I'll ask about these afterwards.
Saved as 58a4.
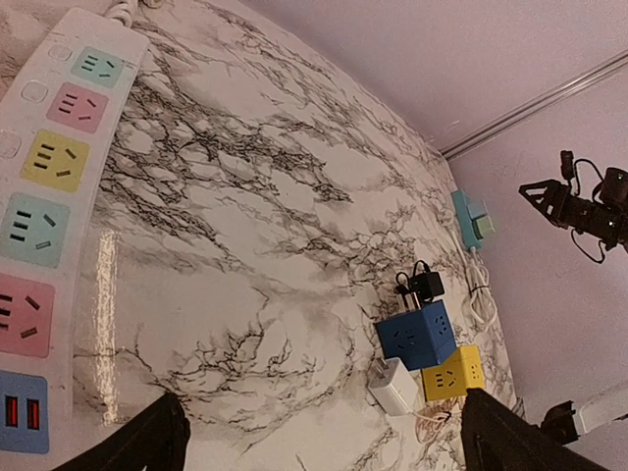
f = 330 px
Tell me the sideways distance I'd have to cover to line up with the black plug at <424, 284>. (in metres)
Right: 0.133m

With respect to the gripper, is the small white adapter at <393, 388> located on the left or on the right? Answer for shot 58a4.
Right

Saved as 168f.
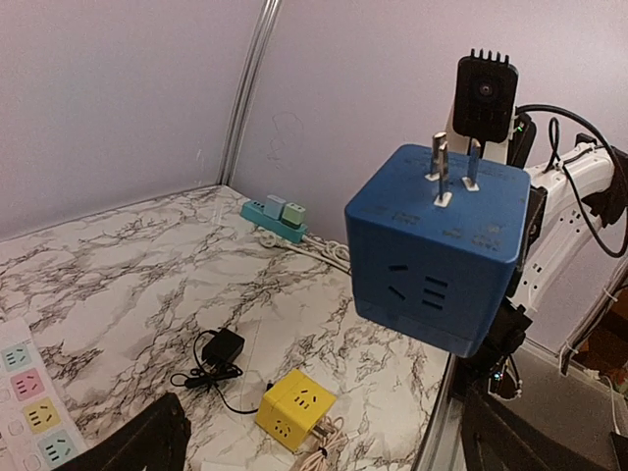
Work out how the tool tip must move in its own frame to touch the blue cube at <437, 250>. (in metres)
Right: 0.035m, up: 0.044m, forward: 0.025m

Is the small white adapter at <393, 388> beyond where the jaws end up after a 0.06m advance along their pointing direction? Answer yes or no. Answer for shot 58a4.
Yes

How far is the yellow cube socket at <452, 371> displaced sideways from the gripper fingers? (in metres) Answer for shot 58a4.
Right: 0.150m

